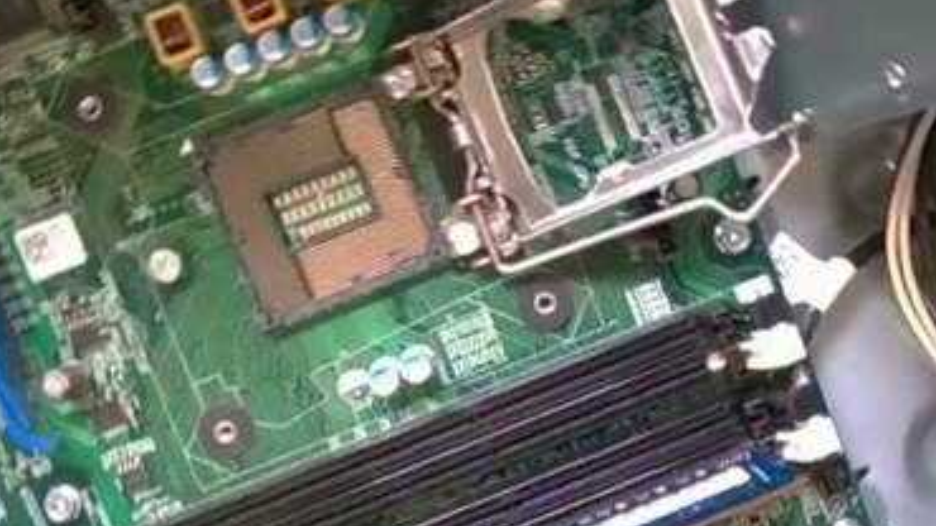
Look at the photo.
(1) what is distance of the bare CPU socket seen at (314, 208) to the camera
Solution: 8.5 inches
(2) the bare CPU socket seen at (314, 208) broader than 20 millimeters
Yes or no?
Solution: yes
